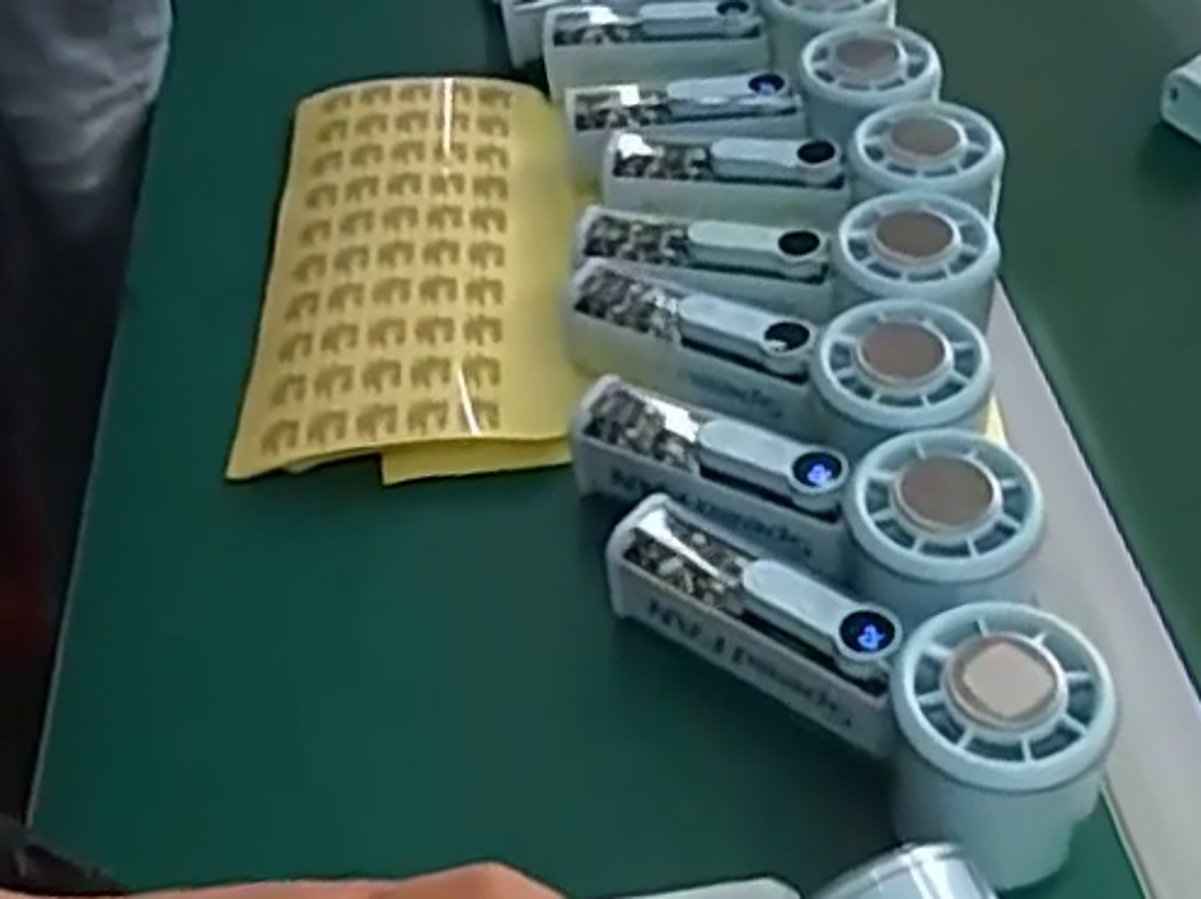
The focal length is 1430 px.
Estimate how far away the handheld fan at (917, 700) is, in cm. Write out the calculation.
Edge pixels: (608, 537), (1100, 790)
Physical span ~ 15.5 cm
Span in the image = sqrt((1100 - 608)**2 + (790 - 537)**2) = 553 px
Depth = focal length * physical span / span in the image = 1430 * 15.5 / 553 = 40.1 cm
